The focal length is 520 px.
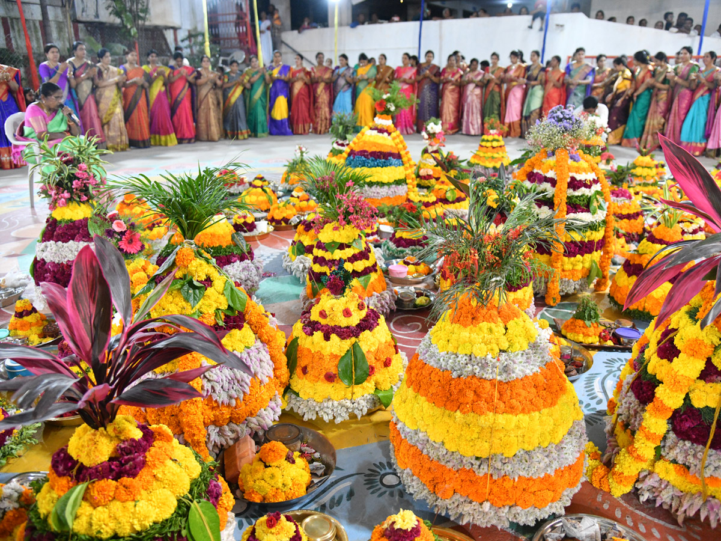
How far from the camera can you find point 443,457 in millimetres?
2379

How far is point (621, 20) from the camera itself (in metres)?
17.5

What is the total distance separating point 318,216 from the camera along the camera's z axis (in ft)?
14.4

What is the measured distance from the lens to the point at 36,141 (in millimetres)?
4688

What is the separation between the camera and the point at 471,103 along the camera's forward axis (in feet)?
47.8

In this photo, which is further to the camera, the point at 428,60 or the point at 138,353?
the point at 428,60

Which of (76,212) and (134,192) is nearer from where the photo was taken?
(134,192)

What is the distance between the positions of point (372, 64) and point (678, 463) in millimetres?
14100

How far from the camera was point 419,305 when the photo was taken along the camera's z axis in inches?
186

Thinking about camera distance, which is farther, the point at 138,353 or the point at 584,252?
the point at 584,252

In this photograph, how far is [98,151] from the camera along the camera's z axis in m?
4.07

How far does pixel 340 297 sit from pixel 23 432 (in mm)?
1863

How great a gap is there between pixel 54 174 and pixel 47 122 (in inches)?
116

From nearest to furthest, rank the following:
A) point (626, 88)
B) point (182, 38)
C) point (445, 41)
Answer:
1. point (626, 88)
2. point (182, 38)
3. point (445, 41)

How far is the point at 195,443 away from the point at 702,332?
2.46 meters

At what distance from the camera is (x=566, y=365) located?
12.1 feet

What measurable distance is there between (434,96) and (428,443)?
1427cm

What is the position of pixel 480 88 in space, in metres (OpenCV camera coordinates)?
(3.33, -5.07, 14.41)

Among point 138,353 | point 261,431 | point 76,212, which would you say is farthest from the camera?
point 76,212

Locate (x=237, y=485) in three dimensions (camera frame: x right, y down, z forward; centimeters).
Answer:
(-64, 112, 269)

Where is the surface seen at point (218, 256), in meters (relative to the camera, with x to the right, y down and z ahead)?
(-1.11, -0.11, 4.05)

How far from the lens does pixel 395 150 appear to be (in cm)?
701

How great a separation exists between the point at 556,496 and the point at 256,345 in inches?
66.9
